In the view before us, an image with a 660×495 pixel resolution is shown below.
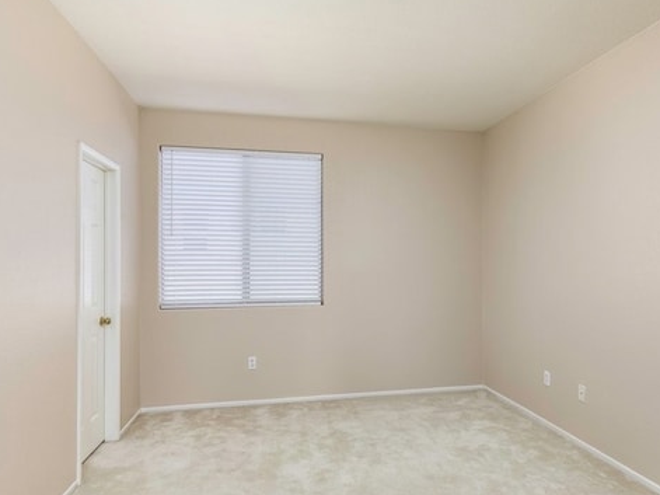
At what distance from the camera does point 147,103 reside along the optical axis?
3.82m

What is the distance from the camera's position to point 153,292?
13.0 ft

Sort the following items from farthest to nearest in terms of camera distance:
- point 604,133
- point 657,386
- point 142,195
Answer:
point 142,195
point 604,133
point 657,386

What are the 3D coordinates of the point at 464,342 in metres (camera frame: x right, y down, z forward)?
(1.41, 1.00, 4.35)

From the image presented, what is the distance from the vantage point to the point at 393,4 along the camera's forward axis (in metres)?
2.22

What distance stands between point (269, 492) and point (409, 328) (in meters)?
2.25

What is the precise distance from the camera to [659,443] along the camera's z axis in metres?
2.25

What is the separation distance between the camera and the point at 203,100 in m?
3.70

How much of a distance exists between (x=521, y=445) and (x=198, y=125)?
3755 mm

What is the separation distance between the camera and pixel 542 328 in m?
3.39

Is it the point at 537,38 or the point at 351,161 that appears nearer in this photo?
the point at 537,38

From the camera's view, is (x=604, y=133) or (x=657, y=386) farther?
(x=604, y=133)

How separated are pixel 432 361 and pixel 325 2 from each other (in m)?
3.36

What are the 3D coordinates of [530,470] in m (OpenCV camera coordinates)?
(1.27, 1.41, 2.57)

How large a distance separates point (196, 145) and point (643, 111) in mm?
3448

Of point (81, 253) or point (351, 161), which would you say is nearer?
point (81, 253)

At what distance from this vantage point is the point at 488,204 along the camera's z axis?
4280 mm

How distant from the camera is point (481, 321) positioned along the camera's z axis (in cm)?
437

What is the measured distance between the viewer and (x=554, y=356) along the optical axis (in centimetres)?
323

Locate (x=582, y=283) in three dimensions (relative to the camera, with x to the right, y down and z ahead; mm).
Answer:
(1817, 263, 2929)

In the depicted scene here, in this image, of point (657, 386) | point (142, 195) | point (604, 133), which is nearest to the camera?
point (657, 386)

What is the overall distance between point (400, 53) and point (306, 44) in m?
0.60

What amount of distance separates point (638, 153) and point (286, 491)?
288 centimetres
